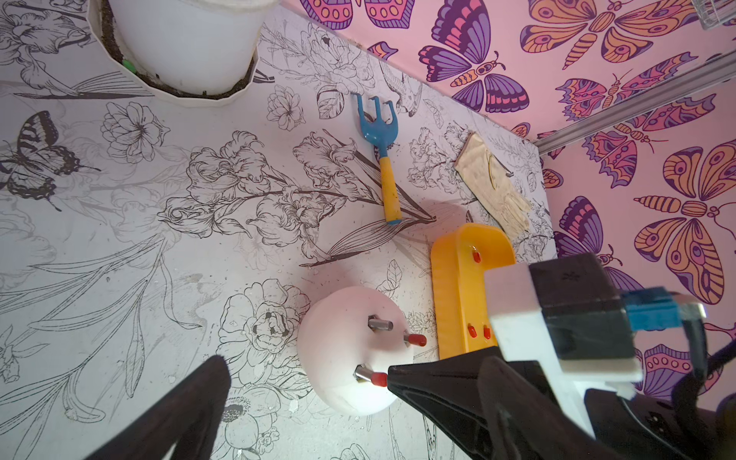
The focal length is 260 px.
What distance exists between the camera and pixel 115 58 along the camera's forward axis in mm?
266

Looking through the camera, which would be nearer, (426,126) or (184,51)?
(184,51)

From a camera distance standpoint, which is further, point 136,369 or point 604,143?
point 604,143

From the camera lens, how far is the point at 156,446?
60 millimetres

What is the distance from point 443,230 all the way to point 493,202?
0.606ft

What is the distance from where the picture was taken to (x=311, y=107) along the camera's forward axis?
388mm

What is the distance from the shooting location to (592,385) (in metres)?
0.120

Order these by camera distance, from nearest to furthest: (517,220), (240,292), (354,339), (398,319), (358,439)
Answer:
1. (354,339)
2. (398,319)
3. (240,292)
4. (358,439)
5. (517,220)

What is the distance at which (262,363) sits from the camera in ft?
0.932

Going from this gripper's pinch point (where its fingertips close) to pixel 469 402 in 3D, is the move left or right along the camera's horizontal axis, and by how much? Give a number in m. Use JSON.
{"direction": "right", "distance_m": 0.067}

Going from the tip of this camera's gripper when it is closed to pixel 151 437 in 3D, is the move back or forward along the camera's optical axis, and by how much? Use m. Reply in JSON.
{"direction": "back", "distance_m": 0.036}

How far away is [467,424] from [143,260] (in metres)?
0.304

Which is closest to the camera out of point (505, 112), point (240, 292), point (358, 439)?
point (240, 292)

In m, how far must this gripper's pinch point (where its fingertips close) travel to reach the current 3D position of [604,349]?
0.096

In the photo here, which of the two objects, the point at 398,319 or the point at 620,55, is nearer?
the point at 398,319

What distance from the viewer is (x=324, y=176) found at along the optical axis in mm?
375

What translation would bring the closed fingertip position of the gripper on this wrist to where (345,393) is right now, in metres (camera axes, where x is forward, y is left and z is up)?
(0.130, 0.009, -0.087)

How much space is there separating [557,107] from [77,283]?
37.22 inches

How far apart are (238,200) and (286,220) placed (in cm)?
6.0

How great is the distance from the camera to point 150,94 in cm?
28.2

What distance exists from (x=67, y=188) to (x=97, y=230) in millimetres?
43

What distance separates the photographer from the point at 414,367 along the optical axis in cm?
18.2

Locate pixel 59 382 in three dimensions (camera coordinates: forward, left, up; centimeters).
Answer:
(20.7, 23.8, -11.9)

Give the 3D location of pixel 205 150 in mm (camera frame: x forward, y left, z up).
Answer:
(300, 175, 82)

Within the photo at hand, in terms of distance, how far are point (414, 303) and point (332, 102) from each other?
12.96 inches

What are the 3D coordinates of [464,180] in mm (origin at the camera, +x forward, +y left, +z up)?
(545, -230, 90)

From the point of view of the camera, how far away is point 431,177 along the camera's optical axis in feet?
1.638
